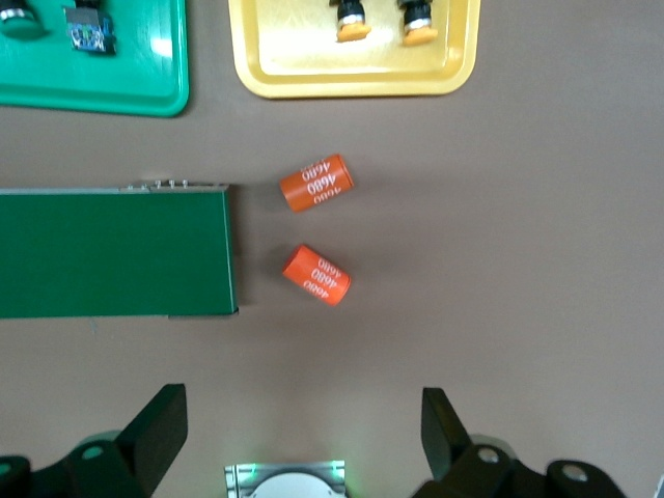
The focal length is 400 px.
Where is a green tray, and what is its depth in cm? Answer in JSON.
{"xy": [141, 80], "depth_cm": 45.6}
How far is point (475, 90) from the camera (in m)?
0.479
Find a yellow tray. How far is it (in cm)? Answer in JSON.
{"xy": [288, 52], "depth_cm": 45.5}
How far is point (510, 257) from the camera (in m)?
0.554
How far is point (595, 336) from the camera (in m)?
0.606
